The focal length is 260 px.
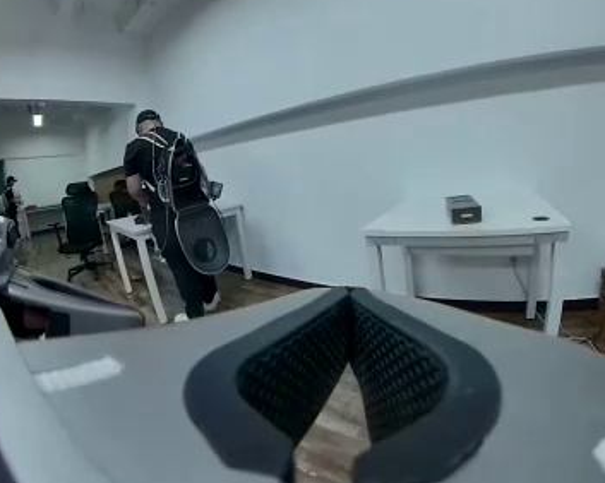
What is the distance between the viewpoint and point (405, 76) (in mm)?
1143

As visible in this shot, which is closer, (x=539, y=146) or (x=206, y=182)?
(x=539, y=146)

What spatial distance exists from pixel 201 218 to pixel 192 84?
5.709ft

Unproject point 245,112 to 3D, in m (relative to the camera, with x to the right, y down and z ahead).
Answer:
(-0.508, -1.040, 1.988)

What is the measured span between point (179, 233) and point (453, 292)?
1.73m

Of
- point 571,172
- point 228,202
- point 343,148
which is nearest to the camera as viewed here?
point 571,172

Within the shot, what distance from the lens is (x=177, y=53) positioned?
8.126 feet

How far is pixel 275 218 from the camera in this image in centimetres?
234.2

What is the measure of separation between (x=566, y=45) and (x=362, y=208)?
1.57 meters

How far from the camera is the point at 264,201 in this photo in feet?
7.74

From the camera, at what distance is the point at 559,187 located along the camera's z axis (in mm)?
967

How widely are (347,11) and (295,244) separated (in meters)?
1.84

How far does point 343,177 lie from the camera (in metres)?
1.78

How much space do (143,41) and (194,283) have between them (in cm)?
360.1

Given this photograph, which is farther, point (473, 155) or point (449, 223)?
point (473, 155)

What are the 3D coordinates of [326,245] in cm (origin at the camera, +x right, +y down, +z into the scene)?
(18.6, 3.7, 207.9)

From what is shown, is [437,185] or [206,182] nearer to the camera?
[437,185]

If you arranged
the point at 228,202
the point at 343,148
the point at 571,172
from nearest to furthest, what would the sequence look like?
the point at 571,172 → the point at 343,148 → the point at 228,202

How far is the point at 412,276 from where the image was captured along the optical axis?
1.62m

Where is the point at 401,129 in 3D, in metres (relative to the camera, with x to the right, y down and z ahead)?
(0.604, -0.674, 1.401)

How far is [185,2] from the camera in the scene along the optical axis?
2.20m

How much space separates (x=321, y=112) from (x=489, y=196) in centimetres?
127.3

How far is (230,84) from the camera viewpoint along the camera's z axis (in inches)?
79.57
